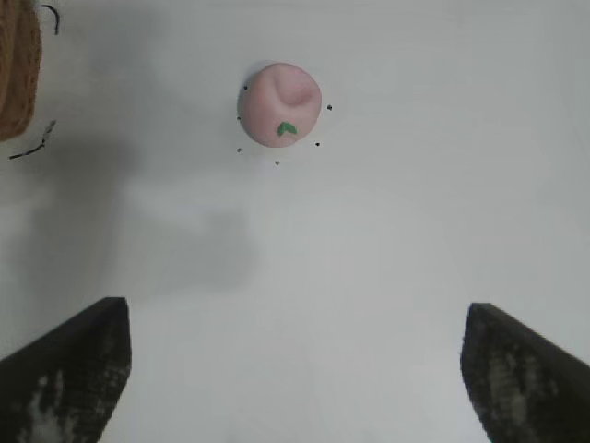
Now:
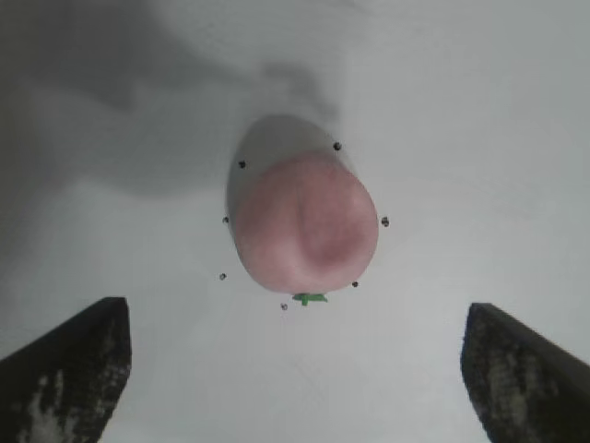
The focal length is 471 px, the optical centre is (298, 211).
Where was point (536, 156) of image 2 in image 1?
[413, 64]
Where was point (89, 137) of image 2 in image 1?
[163, 86]
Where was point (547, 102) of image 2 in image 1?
[413, 38]
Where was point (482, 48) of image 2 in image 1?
[372, 17]
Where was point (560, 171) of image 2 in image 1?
[429, 70]
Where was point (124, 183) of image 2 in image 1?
[183, 107]
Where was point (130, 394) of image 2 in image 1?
[190, 230]
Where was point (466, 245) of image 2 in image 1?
[384, 116]
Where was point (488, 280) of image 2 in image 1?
[401, 134]
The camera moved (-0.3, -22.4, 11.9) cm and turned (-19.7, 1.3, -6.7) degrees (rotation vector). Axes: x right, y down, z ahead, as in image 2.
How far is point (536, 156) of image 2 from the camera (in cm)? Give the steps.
Same point in image 1: (413, 64)
Lens distortion: small
Corrected for the turn = (413, 64) rotated by (19.7, -1.3, 6.7) degrees = (452, -124)
Disparity in y = -124 - 156 = -280 px
Pixels from centre = -124 - 211 = -335 px
Depth = (focal length * move down - pixels from centre * move ahead) / disparity = (471 * (-22.4) - (-335) * 11.9) / (-280) = (-10550.4 - (-3986.5)) / (-280) = -6563.9 / (-280) = 23.4 cm
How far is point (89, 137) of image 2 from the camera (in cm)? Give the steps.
Same point in image 1: (163, 86)
Lens distortion: small
Corrected for the turn = (163, 86) rotated by (19.7, -1.3, 6.7) degrees = (155, -135)
Disparity in y = -135 - 137 = -272 px
Pixels from centre = -135 - 211 = -346 px
Depth = (focal length * move down - pixels from centre * move ahead) / disparity = (471 * (-22.4) - (-346) * 11.9) / (-272) = (-10550.4 - (-4117.4)) / (-272) = -6433 / (-272) = 23.7 cm
